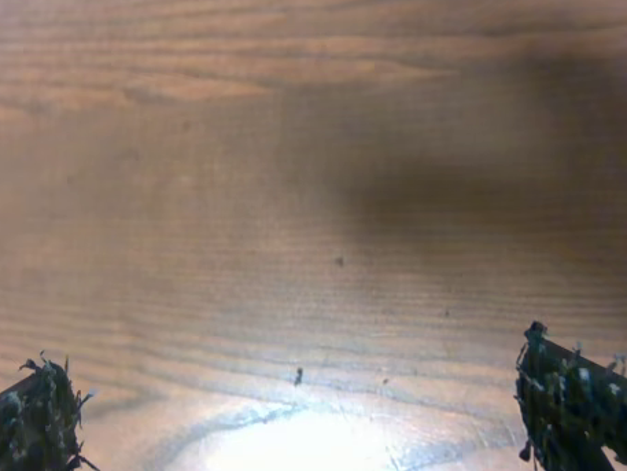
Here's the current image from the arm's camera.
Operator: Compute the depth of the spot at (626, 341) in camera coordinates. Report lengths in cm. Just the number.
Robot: 21.1
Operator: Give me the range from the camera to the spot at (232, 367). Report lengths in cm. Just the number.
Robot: 24.2
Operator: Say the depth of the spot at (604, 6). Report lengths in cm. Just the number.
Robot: 24.0
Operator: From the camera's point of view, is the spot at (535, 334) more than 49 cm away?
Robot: no
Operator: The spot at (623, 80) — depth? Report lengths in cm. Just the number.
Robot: 23.1
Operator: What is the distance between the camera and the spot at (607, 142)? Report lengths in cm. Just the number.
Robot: 22.8
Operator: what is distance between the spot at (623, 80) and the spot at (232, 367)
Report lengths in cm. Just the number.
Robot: 25.0
